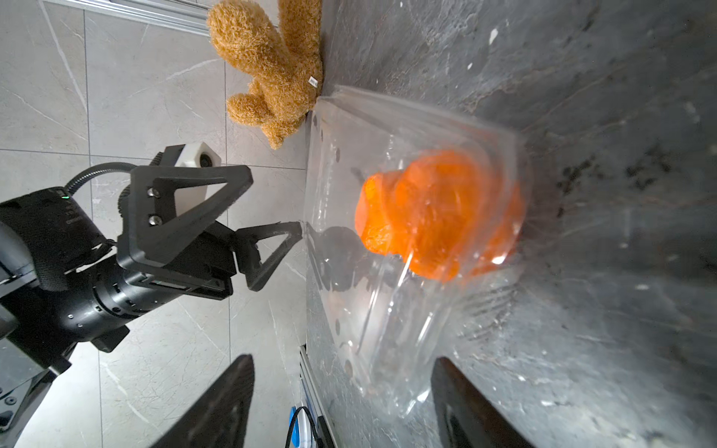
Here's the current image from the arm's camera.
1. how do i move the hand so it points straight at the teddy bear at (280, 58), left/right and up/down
9.5 centimeters left; 12.6 centimeters up.
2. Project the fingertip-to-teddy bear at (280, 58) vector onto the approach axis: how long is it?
Roughly 34.9 centimeters.
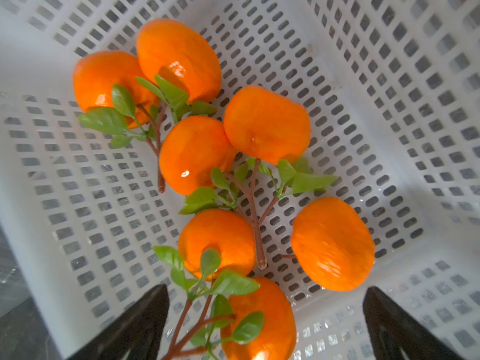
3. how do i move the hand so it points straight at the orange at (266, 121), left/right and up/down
0.3 centimeters left; 6.2 centimeters up.
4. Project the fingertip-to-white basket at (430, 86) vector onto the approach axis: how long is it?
Roughly 5.8 centimeters.
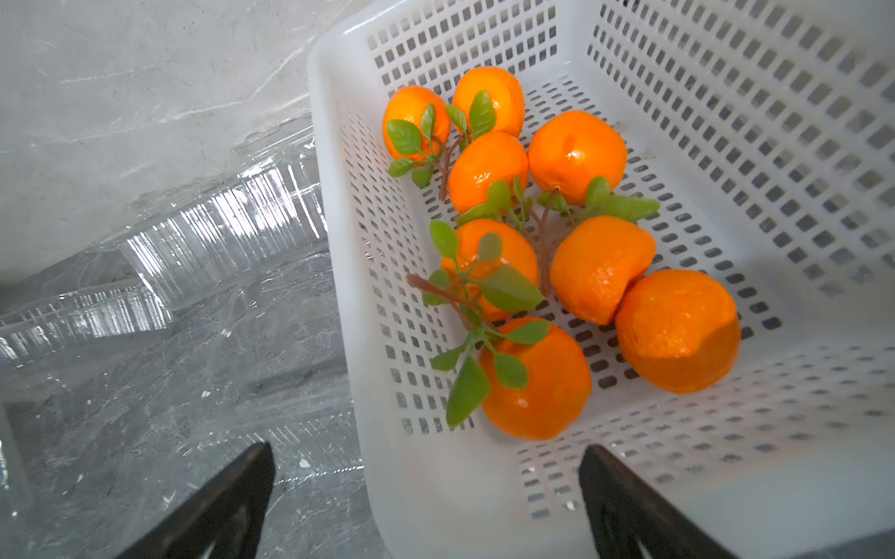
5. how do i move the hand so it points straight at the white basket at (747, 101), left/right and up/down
18.1 centimeters right; 9.3 centimeters up.
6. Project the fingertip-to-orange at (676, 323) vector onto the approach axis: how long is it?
Roughly 6.3 centimeters.
